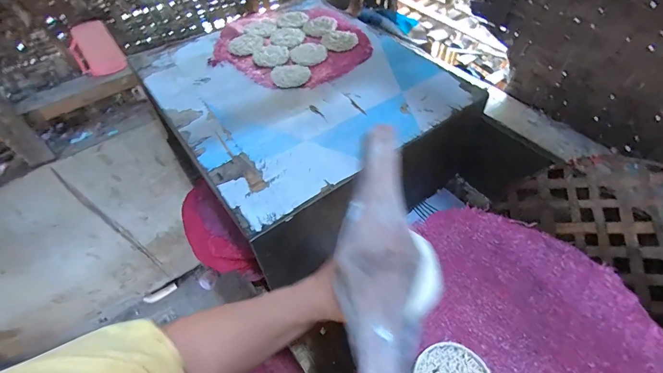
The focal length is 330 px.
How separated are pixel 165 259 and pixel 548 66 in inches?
56.43

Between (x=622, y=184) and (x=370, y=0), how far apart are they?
917 millimetres

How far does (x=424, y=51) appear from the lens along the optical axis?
3.444 ft

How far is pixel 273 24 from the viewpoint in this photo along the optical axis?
82.7cm

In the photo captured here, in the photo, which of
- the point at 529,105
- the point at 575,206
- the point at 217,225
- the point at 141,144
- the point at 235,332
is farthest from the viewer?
the point at 141,144

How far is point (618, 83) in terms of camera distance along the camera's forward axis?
65.1 cm

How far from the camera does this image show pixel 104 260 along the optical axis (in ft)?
3.80

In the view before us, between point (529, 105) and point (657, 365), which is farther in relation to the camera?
point (529, 105)

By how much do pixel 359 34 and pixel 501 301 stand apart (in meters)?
0.64

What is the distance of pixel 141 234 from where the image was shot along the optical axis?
119.4 centimetres

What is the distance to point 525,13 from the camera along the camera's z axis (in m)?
0.73

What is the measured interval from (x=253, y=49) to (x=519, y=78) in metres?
0.65

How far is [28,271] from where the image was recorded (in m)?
0.98

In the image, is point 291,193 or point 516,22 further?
point 516,22

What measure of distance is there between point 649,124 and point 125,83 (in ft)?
3.98

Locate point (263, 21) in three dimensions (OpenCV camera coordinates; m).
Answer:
(-0.172, -0.415, 0.834)

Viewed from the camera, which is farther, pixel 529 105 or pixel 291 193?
pixel 529 105

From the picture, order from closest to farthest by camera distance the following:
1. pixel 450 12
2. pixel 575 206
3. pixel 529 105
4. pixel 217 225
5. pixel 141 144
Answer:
pixel 575 206 → pixel 217 225 → pixel 529 105 → pixel 141 144 → pixel 450 12

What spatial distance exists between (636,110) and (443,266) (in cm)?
55.2

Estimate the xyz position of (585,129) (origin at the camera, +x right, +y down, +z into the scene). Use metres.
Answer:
(0.572, -0.128, 0.743)

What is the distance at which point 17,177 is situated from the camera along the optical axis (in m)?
0.85

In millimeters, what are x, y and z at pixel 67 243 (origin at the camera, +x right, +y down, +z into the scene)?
(-807, 175, 1008)

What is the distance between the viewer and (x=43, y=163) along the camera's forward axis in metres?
0.87
